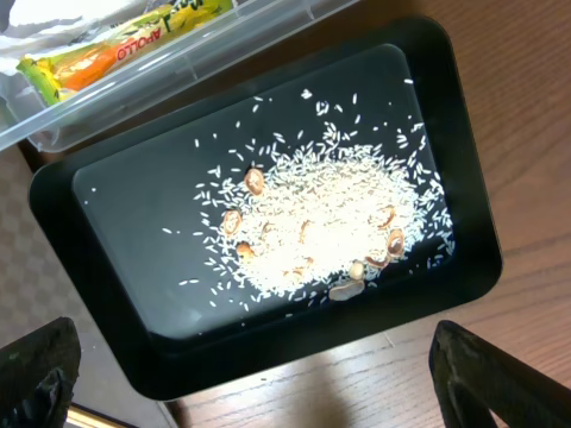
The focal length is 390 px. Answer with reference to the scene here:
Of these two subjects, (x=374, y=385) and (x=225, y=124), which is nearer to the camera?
(x=225, y=124)

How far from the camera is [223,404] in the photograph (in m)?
0.33

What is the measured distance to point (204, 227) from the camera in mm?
281

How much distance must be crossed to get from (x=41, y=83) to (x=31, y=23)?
0.114 ft

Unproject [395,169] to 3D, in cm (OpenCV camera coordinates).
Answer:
(7.7, -3.2, 28.0)

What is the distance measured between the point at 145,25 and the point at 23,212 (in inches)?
6.40

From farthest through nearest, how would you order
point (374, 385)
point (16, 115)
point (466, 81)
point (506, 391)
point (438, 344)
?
point (374, 385) > point (466, 81) > point (16, 115) > point (438, 344) > point (506, 391)

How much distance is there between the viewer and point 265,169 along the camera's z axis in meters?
0.27

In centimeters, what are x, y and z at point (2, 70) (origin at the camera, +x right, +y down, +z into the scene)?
(-17.2, -8.7, 21.7)

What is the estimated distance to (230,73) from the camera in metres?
0.25

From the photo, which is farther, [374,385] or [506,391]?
[374,385]

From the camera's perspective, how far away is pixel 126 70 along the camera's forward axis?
0.16 m

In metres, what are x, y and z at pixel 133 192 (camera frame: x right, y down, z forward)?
(-0.110, -0.016, 0.270)

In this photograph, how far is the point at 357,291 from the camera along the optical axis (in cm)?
30.2

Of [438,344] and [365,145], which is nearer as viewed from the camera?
[438,344]

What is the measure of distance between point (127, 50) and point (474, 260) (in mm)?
275

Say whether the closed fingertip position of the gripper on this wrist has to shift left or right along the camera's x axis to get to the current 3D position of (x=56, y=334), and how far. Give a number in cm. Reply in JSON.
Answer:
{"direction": "left", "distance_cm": 4.1}

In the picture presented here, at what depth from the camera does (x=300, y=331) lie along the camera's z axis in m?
0.30

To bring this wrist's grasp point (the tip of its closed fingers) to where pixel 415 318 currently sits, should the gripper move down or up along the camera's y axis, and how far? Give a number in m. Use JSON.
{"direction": "down", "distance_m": 0.038}

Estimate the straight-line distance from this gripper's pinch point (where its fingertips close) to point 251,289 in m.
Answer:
0.20

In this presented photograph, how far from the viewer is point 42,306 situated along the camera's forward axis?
28.8cm

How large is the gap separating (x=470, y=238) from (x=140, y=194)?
23.8 centimetres

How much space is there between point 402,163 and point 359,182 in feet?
0.11

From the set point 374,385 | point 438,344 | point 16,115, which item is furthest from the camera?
point 374,385

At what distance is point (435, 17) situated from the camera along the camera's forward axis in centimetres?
25.8

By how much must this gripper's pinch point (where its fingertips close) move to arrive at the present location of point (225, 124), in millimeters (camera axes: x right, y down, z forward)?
(-33, -96, 168)

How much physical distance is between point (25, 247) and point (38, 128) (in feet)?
0.51
